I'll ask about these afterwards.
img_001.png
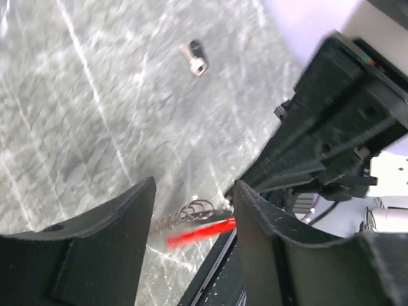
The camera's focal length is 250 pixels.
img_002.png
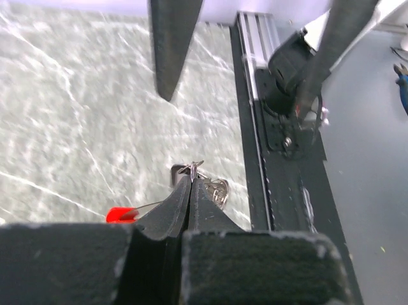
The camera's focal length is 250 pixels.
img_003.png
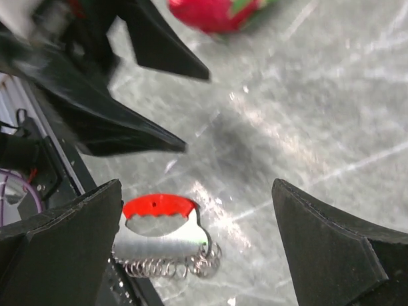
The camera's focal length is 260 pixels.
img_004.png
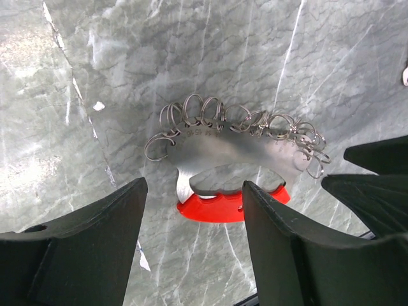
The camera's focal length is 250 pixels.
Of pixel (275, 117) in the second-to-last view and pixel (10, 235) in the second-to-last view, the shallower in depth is pixel (10, 235) in the second-to-last view.
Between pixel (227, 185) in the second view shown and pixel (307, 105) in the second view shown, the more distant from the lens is pixel (227, 185) in the second view shown.
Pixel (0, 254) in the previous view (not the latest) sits 6.3 cm from the camera.
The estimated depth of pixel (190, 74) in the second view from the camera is 51.0 cm.
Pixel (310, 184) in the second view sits 43.1 cm from the camera.
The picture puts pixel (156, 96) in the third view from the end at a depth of 47.2 cm.
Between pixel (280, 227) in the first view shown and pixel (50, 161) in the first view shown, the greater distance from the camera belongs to pixel (50, 161) in the first view shown.
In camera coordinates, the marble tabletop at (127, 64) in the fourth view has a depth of 16.1 cm.
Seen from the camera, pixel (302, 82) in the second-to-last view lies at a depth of 30.0 cm.
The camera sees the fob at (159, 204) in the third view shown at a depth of 33.9 cm.
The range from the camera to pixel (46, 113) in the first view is 25.2 cm.
